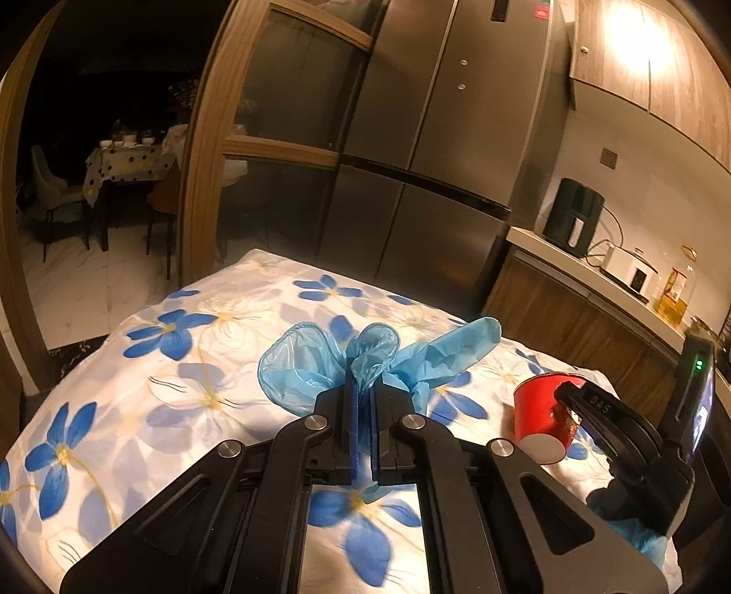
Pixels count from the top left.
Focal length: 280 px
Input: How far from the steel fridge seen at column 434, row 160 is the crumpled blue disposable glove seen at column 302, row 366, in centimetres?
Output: 87.2
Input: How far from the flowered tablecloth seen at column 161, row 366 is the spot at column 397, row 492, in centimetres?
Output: 21.2
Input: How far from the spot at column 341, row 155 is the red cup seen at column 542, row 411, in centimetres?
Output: 116.4
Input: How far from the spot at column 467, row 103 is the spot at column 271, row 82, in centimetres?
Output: 69.4
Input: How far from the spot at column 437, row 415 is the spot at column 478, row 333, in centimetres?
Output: 14.1
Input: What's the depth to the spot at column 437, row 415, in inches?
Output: 9.6
